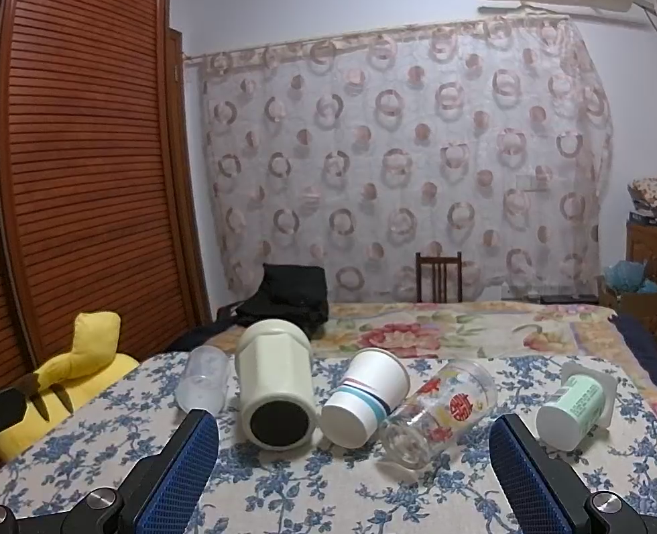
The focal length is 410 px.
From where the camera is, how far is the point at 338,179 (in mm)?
2210

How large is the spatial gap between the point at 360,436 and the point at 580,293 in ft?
6.745

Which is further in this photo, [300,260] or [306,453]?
[300,260]

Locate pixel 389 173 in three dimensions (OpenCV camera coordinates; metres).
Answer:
(0.320, -0.499, 2.139)

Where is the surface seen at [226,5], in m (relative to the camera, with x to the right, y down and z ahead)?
(-0.658, -1.649, 2.164)

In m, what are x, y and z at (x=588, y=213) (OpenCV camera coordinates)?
(1.352, -0.310, 1.848)

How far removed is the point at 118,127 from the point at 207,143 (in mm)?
1261

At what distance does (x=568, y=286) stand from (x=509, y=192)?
0.602 meters

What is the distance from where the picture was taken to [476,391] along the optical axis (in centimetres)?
33.3

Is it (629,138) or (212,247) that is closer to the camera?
(629,138)

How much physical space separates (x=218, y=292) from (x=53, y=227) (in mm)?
1627

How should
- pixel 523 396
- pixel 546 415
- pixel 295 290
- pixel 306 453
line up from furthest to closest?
pixel 295 290
pixel 523 396
pixel 306 453
pixel 546 415

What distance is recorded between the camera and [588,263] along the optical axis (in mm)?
1886

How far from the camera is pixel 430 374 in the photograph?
0.475 meters

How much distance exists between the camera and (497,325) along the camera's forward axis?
49.86 inches

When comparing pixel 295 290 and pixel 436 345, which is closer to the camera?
pixel 436 345

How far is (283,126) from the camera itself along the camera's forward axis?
2.219 metres

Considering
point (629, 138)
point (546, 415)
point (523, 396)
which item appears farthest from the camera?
point (629, 138)

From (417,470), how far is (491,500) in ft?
0.232

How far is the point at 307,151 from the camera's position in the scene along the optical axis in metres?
2.219

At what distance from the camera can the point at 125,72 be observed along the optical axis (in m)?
1.129

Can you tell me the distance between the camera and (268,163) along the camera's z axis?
228.5cm

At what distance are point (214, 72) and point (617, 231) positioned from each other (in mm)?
2490
